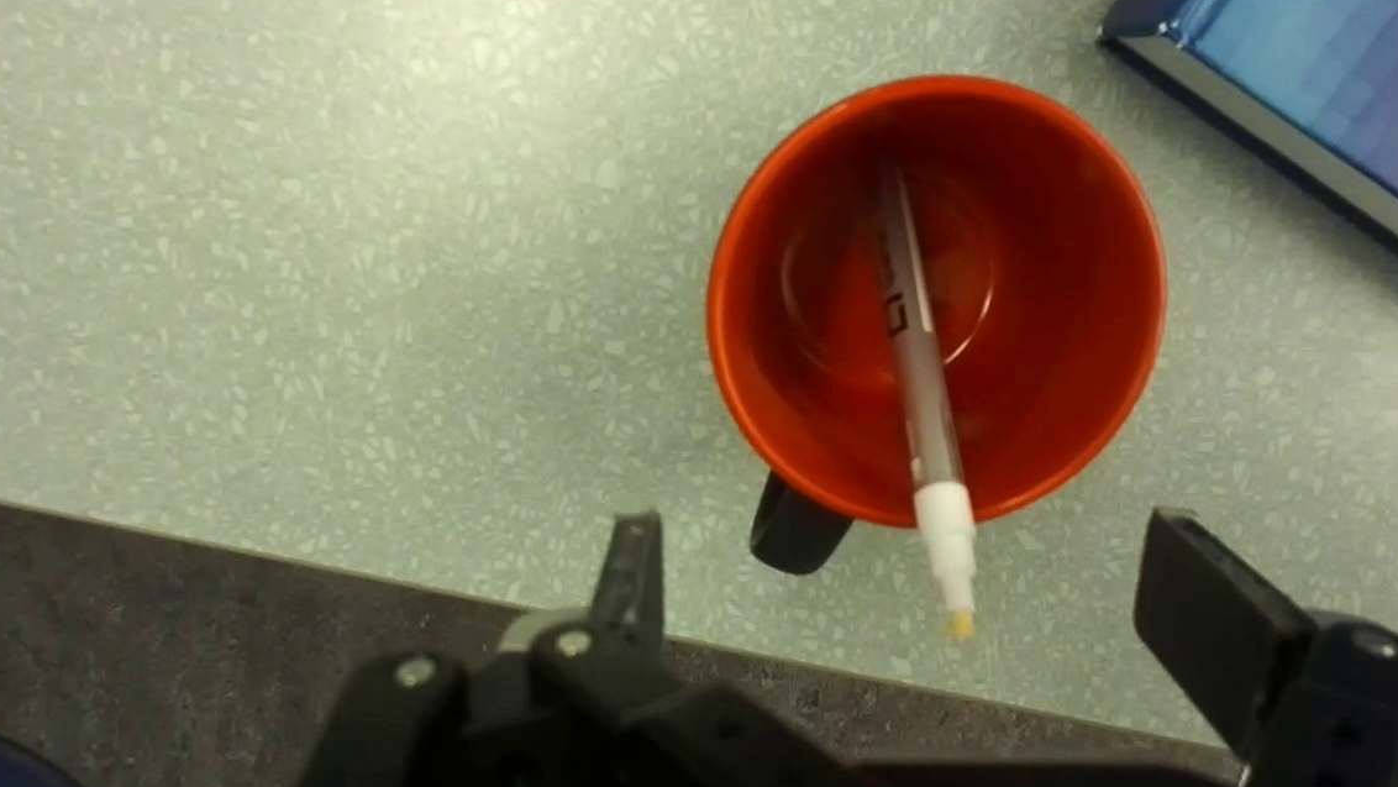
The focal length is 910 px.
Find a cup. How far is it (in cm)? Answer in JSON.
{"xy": [1029, 203], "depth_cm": 20.8}
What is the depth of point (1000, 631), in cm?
28.7
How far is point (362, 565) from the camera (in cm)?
29.1
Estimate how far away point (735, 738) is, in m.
0.09
